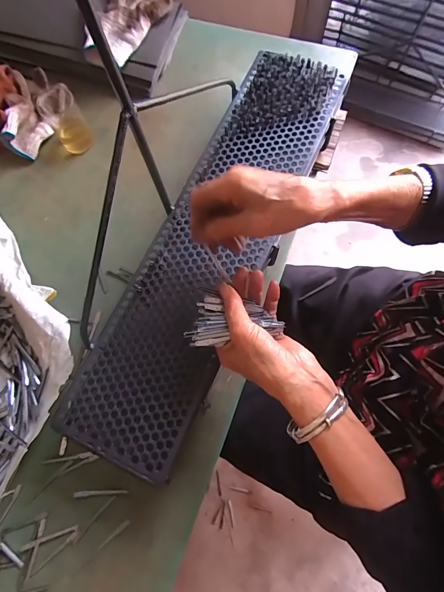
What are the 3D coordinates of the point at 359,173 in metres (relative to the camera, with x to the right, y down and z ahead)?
(0.521, -0.465, 1.204)

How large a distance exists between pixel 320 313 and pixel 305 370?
240 mm

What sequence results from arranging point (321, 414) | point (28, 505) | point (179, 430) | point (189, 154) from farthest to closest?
point (189, 154), point (28, 505), point (179, 430), point (321, 414)

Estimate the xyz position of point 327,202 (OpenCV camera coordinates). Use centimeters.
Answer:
(9.4, -8.2, 28.1)

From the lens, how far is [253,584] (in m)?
0.869

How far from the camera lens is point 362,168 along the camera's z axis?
121.1 cm

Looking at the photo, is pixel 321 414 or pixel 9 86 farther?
pixel 9 86

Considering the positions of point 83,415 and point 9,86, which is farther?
point 9,86

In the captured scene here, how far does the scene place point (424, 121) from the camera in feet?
3.933

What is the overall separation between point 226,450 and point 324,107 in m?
0.537

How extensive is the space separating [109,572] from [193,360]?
0.874 feet

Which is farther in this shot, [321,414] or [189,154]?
[189,154]

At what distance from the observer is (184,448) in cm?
39.8

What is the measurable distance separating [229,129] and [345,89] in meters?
0.191

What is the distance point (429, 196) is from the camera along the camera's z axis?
0.317 m

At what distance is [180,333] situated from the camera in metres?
0.378

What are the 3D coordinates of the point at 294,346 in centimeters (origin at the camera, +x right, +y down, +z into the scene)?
(6.9, 4.8, 30.3)

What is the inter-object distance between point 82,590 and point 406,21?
1671mm

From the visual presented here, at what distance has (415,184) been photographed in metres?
0.308

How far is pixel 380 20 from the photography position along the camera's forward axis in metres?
1.143

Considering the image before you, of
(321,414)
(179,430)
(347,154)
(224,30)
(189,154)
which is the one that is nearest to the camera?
(321,414)

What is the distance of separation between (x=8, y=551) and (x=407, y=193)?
23.74 inches

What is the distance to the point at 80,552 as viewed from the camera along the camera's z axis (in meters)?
0.380
